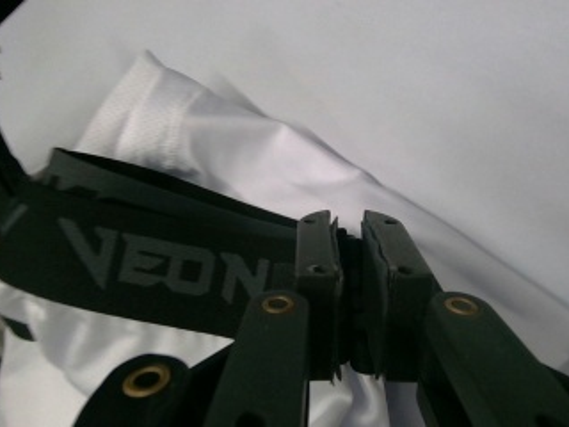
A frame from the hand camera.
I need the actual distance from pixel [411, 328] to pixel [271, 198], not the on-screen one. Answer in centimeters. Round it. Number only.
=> 11
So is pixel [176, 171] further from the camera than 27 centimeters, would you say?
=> no
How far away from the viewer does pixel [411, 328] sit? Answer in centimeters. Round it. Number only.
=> 7
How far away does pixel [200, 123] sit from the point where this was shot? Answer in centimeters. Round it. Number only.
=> 18
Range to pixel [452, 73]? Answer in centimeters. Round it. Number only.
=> 16
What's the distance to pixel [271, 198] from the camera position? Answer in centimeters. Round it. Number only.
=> 17
